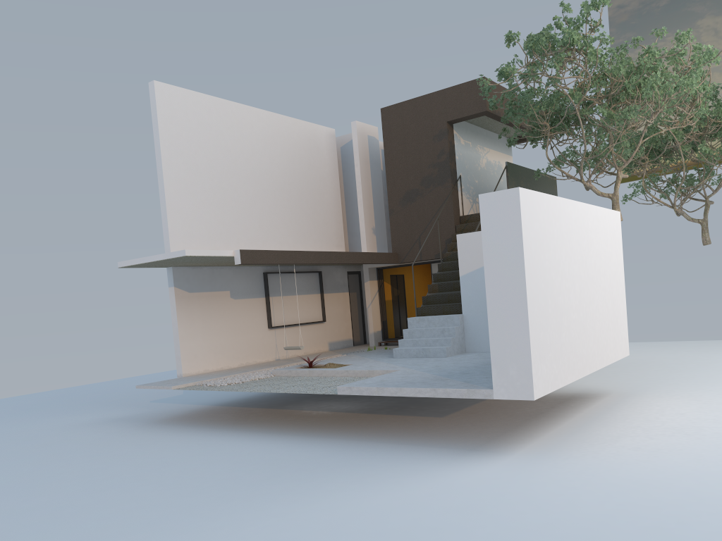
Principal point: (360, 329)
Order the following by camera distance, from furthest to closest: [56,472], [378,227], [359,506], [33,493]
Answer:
[378,227] > [56,472] > [33,493] > [359,506]

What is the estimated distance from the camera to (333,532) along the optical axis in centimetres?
518

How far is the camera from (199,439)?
31.3 ft

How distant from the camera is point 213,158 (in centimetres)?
1317

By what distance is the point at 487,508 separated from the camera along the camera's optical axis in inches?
214

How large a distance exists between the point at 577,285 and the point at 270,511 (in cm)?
500

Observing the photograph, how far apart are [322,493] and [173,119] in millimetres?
9071

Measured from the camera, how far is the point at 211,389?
10.3 meters

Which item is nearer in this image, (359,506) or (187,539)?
(187,539)

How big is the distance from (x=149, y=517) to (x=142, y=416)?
6619mm

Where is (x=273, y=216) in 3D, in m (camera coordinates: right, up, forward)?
(-2.05, 2.63, 14.51)

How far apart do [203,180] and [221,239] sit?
1251 mm

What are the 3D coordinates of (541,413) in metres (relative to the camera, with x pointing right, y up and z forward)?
(2.70, -1.26, 9.33)

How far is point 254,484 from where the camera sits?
682 cm

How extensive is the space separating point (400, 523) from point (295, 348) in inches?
302

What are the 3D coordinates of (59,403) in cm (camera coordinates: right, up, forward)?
(-740, -184, 1528)

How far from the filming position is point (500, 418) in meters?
9.17

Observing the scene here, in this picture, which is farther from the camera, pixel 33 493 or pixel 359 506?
pixel 33 493

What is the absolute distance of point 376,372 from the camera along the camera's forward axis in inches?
401

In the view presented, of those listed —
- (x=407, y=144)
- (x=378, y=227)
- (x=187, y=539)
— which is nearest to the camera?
(x=187, y=539)

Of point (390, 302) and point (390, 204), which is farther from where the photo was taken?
point (390, 302)

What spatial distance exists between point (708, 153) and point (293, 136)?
10.5 meters

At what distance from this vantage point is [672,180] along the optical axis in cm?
1830
